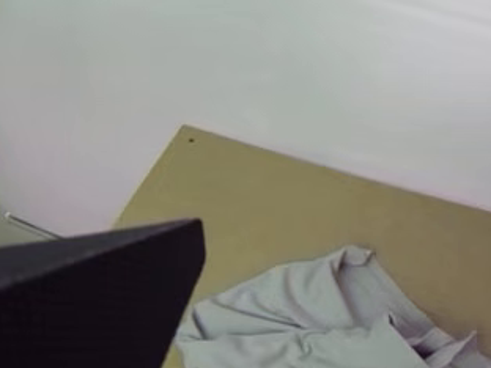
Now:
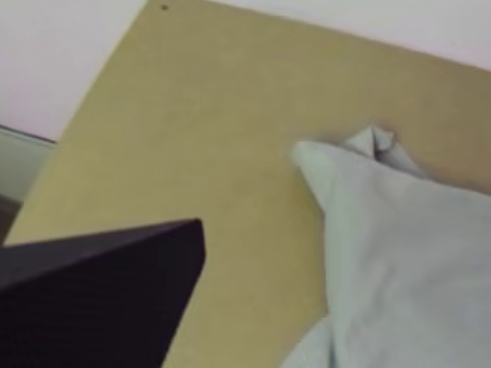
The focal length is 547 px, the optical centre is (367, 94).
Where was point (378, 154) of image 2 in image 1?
[347, 266]
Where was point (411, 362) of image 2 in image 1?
out of view
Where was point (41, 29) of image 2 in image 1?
[79, 146]
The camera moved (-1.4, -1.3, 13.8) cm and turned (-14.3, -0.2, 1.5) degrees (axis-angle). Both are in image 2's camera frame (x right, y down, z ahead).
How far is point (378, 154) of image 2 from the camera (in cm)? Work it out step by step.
Same point in image 1: (347, 266)
Lens distortion: too large to triangulate
Estimated depth ≈ 47.1 cm
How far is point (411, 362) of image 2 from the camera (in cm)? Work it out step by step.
Same point in image 1: out of view, so can't triangulate
Estimated depth ≈ 35.2 cm
